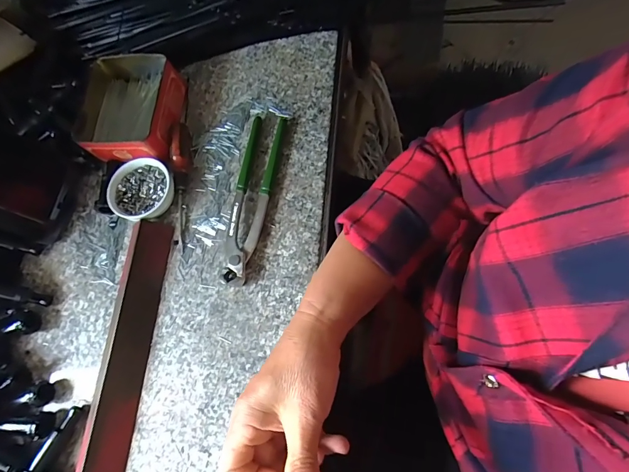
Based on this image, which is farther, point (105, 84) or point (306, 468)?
point (105, 84)

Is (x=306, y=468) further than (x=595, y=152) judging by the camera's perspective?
Yes

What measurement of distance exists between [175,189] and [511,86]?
50.51 inches

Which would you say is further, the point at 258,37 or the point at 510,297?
the point at 258,37

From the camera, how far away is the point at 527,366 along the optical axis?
24.1cm

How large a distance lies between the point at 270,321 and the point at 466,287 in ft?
0.617

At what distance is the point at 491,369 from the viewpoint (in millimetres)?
247

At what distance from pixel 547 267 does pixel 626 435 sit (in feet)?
0.299

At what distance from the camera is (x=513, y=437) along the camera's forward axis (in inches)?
9.51

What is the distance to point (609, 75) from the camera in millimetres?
207

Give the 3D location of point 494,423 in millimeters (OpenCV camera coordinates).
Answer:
(127, 132, 254)

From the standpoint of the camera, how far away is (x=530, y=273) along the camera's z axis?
0.231 meters

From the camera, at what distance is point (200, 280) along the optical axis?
38.7 cm

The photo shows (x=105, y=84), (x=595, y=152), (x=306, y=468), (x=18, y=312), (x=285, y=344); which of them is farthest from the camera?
(x=105, y=84)

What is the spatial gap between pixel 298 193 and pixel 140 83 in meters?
0.274

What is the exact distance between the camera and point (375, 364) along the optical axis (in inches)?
26.52

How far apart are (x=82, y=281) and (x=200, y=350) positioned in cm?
16.6

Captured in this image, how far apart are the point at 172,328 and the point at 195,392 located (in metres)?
0.069

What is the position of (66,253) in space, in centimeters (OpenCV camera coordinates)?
(-29.1, 2.0, 42.2)

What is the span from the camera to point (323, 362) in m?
0.250

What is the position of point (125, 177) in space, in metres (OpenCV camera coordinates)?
(-0.220, -0.068, 0.418)

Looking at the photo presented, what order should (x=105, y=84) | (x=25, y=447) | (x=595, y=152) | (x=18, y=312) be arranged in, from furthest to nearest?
(x=105, y=84) > (x=18, y=312) > (x=25, y=447) > (x=595, y=152)

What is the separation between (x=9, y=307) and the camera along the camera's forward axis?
0.387m
